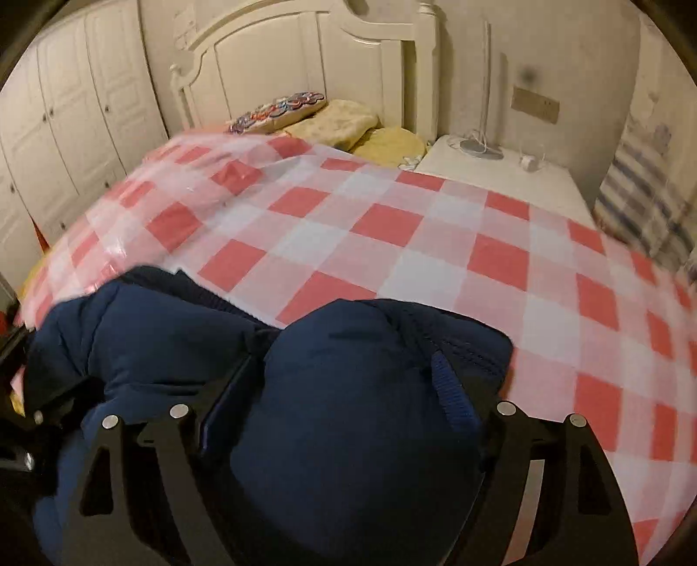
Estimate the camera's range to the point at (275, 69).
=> 820 mm
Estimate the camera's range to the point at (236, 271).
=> 214 mm
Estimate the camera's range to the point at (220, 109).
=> 1085 mm
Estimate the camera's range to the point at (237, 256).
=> 226 mm
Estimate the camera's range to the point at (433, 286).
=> 188 mm
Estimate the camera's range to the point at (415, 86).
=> 695 mm
